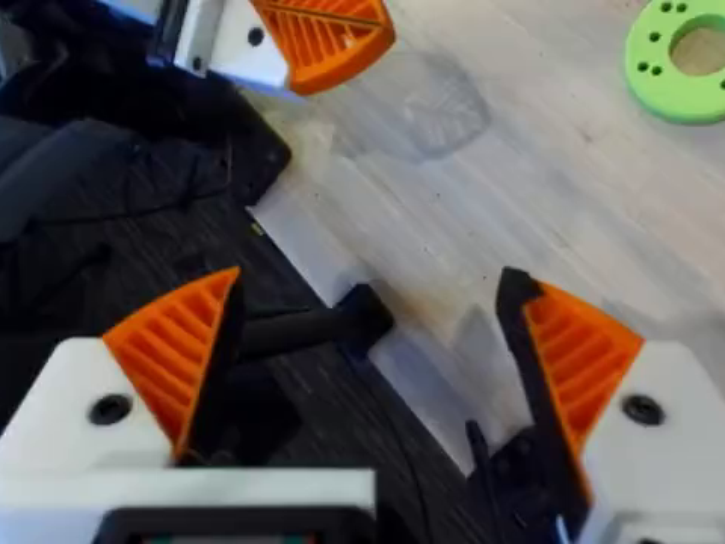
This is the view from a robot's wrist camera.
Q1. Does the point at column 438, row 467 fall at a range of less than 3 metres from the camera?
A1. Yep.

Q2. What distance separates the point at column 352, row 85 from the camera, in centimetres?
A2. 46.7 centimetres.

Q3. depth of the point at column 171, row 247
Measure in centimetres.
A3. 175.5 centimetres.

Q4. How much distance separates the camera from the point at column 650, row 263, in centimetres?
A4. 36.9 centimetres.

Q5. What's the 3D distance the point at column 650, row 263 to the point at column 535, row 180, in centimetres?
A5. 9.6 centimetres.

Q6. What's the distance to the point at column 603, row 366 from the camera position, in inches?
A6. 4.7 inches.

